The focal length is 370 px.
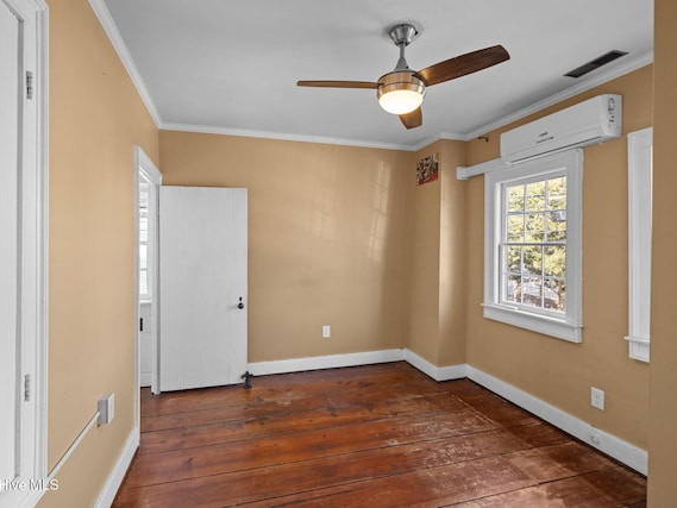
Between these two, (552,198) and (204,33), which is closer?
(204,33)

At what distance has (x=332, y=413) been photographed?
303 cm

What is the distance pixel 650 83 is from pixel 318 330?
3357 mm

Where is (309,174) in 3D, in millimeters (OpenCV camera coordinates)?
(-313, -866, 3959)

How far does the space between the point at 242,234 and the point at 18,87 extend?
2497mm

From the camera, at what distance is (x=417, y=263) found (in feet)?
13.9

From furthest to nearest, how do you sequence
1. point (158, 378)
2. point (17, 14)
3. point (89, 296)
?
point (158, 378), point (89, 296), point (17, 14)

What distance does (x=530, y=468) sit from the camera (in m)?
2.34

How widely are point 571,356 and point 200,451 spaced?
276cm

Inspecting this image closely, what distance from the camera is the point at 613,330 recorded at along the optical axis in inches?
97.9

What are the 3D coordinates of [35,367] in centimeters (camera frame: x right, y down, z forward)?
(-101, 38, 120)

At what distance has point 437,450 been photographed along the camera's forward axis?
2.52 metres

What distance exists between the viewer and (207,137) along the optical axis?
3.61 metres

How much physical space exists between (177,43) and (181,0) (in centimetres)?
41

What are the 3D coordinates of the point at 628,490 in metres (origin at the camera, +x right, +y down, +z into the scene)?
(1.67, 1.36, 2.13)

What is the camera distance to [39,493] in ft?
4.01

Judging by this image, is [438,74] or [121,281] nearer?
[438,74]

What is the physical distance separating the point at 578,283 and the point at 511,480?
4.70 feet

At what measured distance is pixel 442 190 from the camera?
3796 mm

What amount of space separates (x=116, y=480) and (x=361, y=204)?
321 cm

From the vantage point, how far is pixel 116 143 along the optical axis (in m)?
2.09

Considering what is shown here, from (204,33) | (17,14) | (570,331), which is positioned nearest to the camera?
(17,14)

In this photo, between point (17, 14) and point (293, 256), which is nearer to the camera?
point (17, 14)
